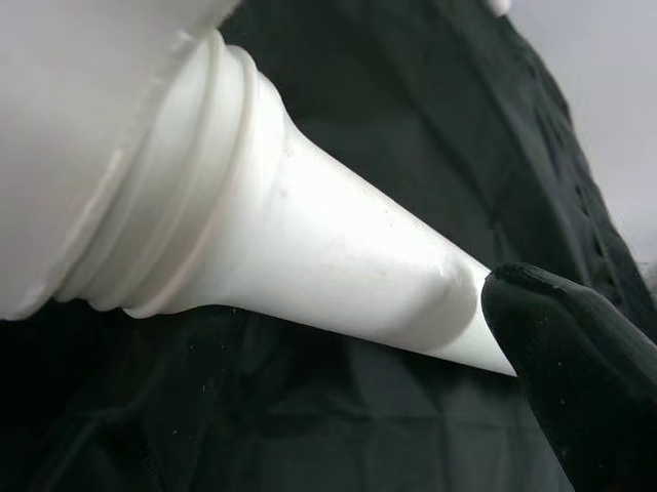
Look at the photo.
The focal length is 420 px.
(1) Is distance camera to the surface at (330,169) smaller than 10 cm?
Solution: yes
(2) Please tell me the depth of the surface at (235,294) as seen from the camera. (Unit: cm)
Solution: 7.3
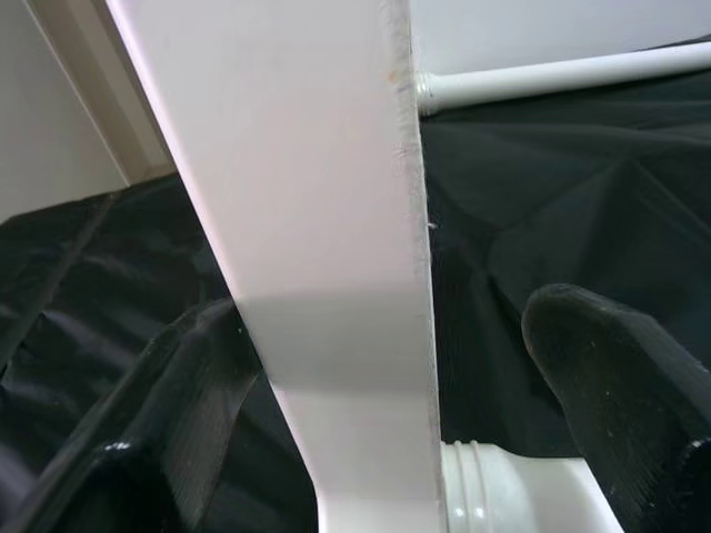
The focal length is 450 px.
(3) Is distance camera to the surface at (440,94) smaller than 20 cm?
Solution: no
(4) Please tell me the depth of the surface at (626,484) as seen from the camera. (Unit: cm)
Solution: 6.9
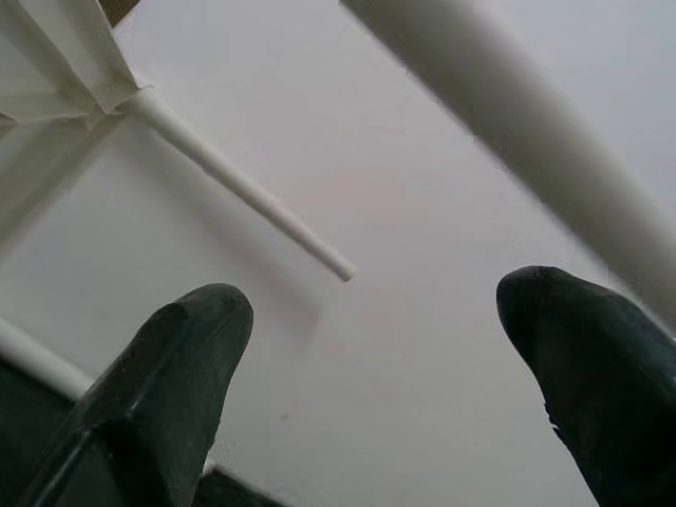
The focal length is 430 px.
(5) Is distance camera to the surface at (165,338) smaller than 14 cm?
Solution: yes
(6) Please tell me the depth of the surface at (509,318) as seen from the camera. (Unit: cm)
Solution: 10.1
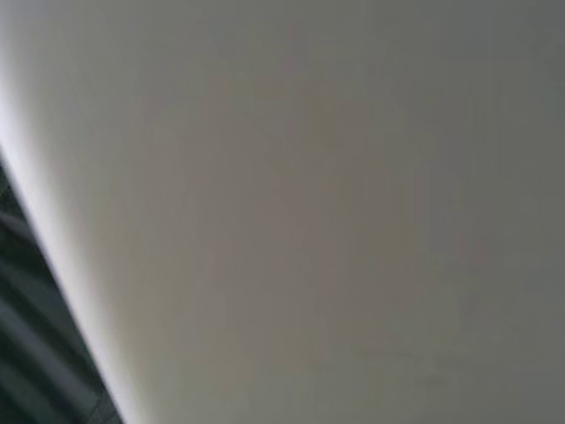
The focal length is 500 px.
(7) Is distance camera to the surface at (191,18) smaller than 8.7 cm?
Solution: yes
(8) Please tell me the depth of the surface at (384,218) as seen from the camera. (Unit: cm)
Solution: 4.7
